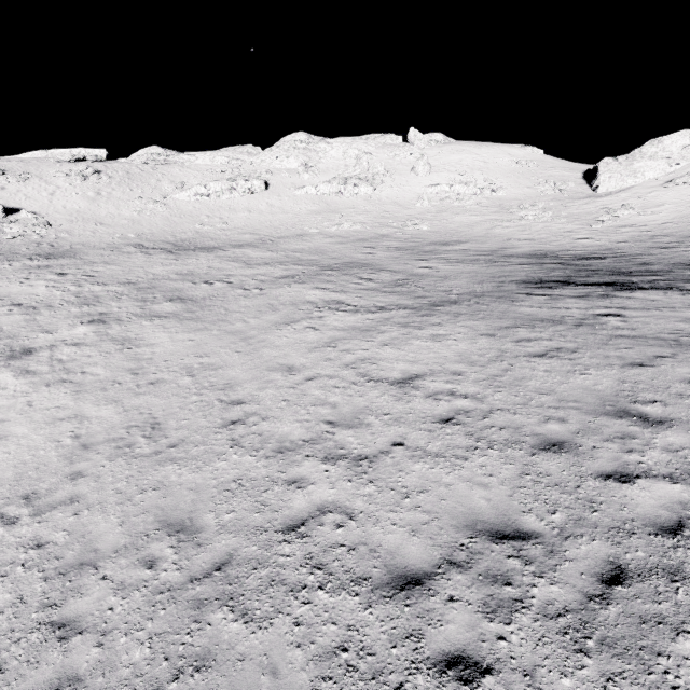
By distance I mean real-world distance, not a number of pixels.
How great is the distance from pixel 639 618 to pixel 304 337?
11.8 meters

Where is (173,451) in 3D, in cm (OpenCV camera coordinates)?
(-447, 276, 896)

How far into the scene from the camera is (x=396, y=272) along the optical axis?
22.3 metres

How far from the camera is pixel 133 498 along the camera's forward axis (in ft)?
25.2

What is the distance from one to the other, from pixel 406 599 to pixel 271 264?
24159 millimetres

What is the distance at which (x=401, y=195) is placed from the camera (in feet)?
158

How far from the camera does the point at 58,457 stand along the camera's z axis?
30.6 ft

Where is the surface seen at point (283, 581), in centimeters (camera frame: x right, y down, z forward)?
(-99, 379, 553)

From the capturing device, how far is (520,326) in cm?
1237

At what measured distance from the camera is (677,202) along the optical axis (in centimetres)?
3538

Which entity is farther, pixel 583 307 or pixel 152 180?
pixel 152 180

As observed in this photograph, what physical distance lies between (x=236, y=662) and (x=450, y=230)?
131ft

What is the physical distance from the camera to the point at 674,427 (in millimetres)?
6875

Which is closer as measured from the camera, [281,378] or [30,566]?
[30,566]

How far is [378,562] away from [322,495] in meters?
1.83

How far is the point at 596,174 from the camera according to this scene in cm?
4478

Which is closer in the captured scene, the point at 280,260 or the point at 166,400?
the point at 166,400

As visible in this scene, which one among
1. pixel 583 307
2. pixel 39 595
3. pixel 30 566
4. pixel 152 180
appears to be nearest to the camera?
pixel 39 595

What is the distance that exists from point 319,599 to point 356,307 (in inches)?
498

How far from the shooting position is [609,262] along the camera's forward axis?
22.0 meters

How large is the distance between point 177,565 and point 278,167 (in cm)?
6109

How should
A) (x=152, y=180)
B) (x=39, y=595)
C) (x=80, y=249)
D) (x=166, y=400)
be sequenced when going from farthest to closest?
(x=152, y=180), (x=80, y=249), (x=166, y=400), (x=39, y=595)

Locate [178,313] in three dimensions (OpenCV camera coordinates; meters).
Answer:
(-8.55, -1.63, 17.70)
